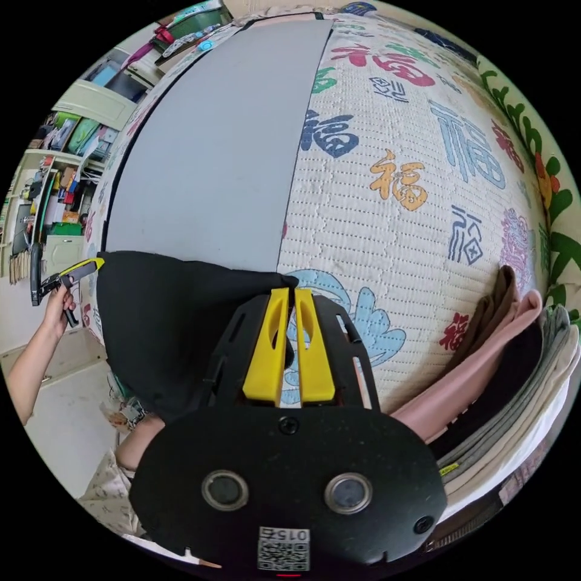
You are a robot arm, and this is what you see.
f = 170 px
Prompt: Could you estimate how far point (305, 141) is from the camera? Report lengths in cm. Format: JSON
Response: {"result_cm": 19.9}

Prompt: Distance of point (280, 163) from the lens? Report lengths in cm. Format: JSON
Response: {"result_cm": 20.4}

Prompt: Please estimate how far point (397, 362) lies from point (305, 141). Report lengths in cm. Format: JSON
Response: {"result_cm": 36.9}

